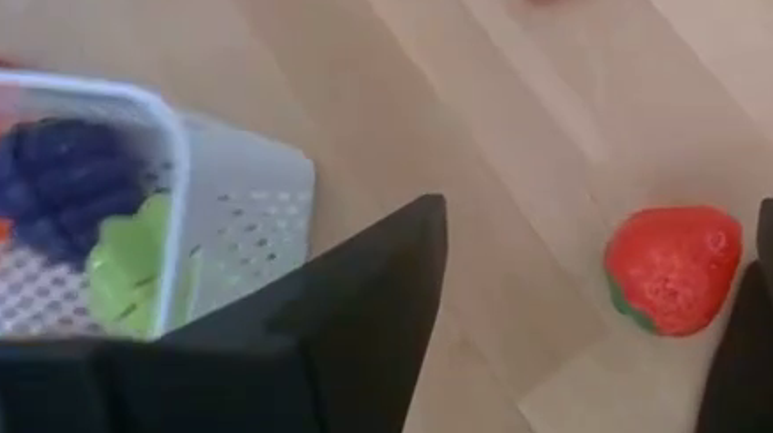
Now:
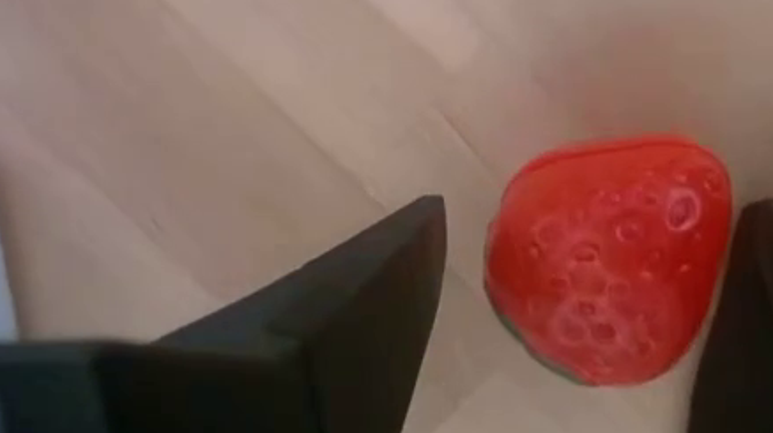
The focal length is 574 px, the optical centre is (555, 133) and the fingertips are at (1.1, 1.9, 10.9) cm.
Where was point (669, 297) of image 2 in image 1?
[705, 281]
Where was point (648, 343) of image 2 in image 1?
[693, 304]
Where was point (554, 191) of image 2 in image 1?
[650, 225]
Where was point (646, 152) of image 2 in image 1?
[698, 212]
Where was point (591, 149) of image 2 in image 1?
[669, 208]
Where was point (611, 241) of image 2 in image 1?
[678, 250]
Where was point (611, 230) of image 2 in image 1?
[678, 245]
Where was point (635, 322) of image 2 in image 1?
[687, 291]
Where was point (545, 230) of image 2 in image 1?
[648, 238]
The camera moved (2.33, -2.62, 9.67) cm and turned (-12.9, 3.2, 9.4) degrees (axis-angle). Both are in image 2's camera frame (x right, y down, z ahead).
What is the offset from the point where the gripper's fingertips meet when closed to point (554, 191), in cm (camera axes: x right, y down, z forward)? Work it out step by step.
Same point in image 1: (650, 225)
Lens distortion: small
With the camera's turn undone = (650, 225) rotated by (12.9, -3.2, -9.4) degrees = (620, 81)
Shift in y = 81 - 191 = -110 px
Pixels from centre = 81 - 133 = -52 px
Depth = (focal length * move down - pixels from centre * move ahead) / shift = (574 * (-2.62) - (-52) * 9.67) / (-110) = (-1503.88 - (-502.84)) / (-110) = -1001.04 / (-110) = 9.1 cm
Right of the camera = (x - centre x) * depth / focal length = (554 - 555) * 9.1 / 574 = 0.0 cm
Down from the camera = (y - centre y) * depth / focal length = (191 - 133) * 9.1 / 574 = 0.9 cm
Offset = (right, down, depth) - fingertips = (0.0, 0.9, 9.1) - (1.1, 1.9, 10.9) = (-1.1, -1.0, -1.8) cm
Is that point where the fingertips would close? maybe
